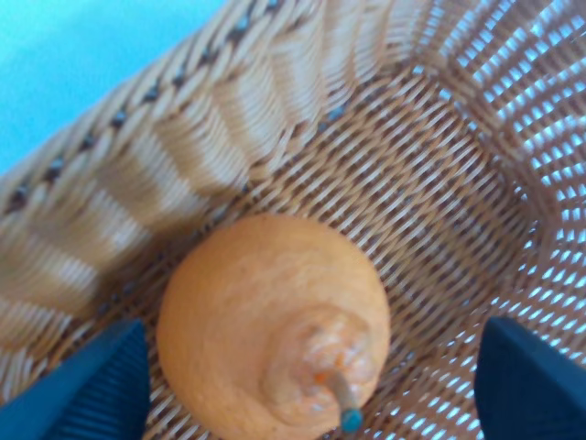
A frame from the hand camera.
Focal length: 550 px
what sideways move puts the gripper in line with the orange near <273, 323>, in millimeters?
Should be 10 mm left.
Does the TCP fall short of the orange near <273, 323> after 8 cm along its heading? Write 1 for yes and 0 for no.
0
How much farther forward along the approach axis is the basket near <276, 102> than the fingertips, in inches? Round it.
Roughly 4 in.
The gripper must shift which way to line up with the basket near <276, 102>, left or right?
Should be left.
